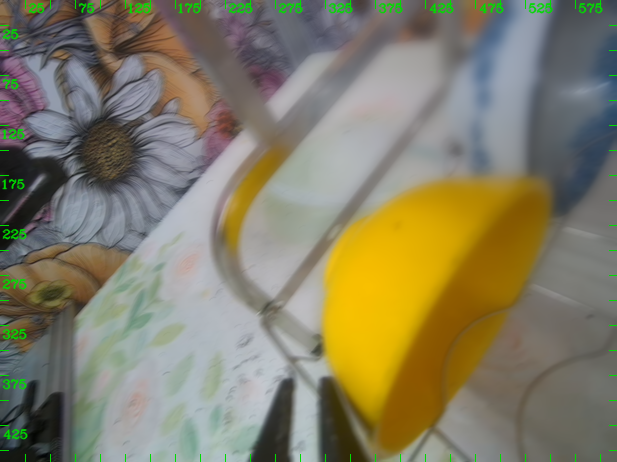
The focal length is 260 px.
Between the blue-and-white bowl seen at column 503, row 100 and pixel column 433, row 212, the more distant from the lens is the blue-and-white bowl seen at column 503, row 100.
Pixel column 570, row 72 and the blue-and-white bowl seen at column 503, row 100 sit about 10.4 cm from each other.
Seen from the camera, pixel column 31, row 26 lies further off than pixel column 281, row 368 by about 16.1 cm.
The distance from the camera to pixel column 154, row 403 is 27.8 cm.
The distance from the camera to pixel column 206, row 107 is 56.4 cm.
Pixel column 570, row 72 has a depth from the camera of 15.6 cm.
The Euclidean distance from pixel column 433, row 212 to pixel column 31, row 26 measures 60.6 cm.
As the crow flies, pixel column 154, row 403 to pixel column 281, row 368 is 16.8 cm.
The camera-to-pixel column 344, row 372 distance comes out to 8.0 cm.
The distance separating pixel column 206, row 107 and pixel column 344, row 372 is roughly 60.8 cm.
